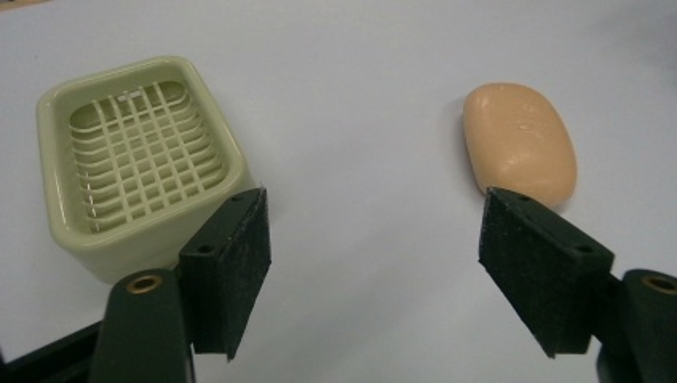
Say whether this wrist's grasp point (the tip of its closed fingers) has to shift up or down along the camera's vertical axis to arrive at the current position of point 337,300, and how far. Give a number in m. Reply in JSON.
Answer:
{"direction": "down", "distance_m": 0.042}

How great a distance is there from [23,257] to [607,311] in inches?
9.05

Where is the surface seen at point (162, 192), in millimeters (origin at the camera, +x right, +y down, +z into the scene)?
(-88, 0, 171)

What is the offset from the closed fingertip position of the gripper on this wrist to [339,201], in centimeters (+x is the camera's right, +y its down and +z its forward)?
(-0.9, -0.2, 7.6)

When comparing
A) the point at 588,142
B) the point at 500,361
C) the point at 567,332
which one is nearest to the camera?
the point at 567,332

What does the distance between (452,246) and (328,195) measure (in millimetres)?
71

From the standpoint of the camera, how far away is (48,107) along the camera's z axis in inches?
7.32

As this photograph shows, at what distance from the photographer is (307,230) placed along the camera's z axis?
0.179 m

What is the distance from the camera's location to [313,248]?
0.173 m

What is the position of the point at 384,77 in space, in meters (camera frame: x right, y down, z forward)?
(0.033, -0.084, 0.254)

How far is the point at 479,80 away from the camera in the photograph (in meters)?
0.254

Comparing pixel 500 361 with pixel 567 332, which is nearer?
pixel 567 332

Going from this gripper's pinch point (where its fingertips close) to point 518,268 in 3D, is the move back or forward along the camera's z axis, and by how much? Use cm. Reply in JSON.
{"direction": "back", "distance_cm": 3.2}

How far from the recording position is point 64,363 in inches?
2.34

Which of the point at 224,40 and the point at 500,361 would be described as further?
the point at 224,40

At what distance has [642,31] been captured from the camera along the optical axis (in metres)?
0.297

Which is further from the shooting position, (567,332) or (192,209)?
(192,209)

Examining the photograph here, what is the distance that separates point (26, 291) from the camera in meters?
0.159

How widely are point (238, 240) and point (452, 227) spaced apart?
0.439 ft

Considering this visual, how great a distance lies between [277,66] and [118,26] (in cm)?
15.0

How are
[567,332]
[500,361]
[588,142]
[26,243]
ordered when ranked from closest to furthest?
1. [567,332]
2. [500,361]
3. [26,243]
4. [588,142]

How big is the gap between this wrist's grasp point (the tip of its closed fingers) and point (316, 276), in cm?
6.4

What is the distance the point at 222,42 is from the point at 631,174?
299 mm

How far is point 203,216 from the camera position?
0.156m

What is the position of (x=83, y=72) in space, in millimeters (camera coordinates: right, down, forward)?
(-189, -89, 255)

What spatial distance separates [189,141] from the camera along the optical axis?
0.199m

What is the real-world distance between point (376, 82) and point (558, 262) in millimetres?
205
